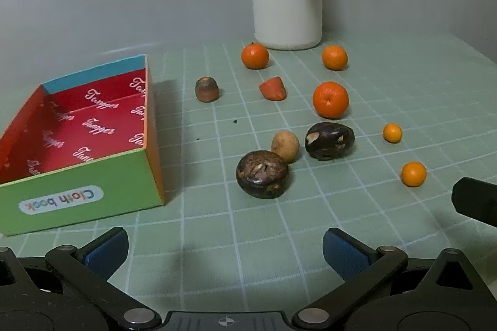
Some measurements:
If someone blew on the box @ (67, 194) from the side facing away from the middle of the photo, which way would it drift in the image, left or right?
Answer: right
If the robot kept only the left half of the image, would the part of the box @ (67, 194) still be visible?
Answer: yes
